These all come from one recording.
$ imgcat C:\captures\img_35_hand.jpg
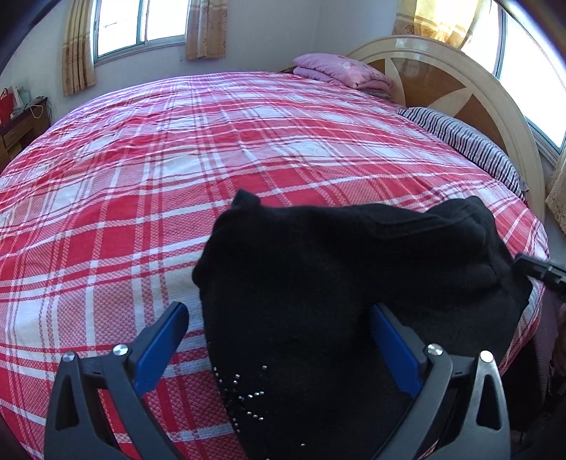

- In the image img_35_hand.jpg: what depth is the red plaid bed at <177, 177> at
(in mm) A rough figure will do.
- 205 millimeters
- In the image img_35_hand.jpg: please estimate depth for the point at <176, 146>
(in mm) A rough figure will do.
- 251 millimeters
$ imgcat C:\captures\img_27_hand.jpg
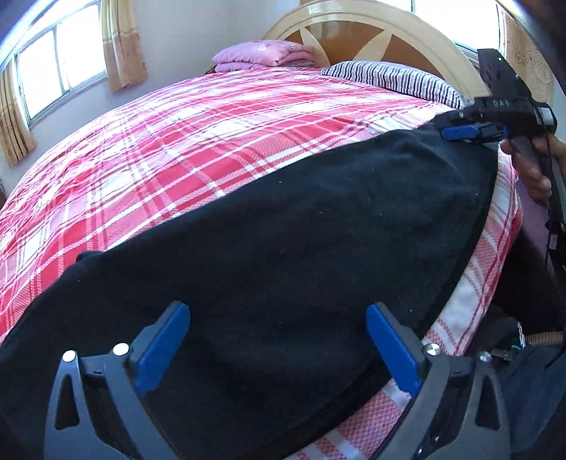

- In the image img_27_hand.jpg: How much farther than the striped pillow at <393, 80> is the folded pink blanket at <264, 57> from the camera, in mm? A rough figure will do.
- 305 millimeters
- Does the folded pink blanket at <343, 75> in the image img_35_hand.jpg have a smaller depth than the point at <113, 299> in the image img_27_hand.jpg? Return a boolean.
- false
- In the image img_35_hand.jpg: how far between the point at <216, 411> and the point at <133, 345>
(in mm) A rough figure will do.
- 61 millimeters
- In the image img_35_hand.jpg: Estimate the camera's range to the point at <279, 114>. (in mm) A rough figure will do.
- 369 millimeters
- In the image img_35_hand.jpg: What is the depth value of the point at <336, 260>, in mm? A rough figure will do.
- 108 millimeters
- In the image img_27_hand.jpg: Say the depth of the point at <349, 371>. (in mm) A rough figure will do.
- 90 millimeters
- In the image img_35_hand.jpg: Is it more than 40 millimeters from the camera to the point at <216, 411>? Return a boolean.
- true
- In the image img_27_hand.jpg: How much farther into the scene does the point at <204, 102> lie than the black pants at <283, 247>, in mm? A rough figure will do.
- 289 millimeters
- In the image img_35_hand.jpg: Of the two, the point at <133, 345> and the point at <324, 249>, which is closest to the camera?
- the point at <133, 345>
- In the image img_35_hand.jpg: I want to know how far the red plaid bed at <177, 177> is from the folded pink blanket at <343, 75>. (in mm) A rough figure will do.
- 1159 millimeters
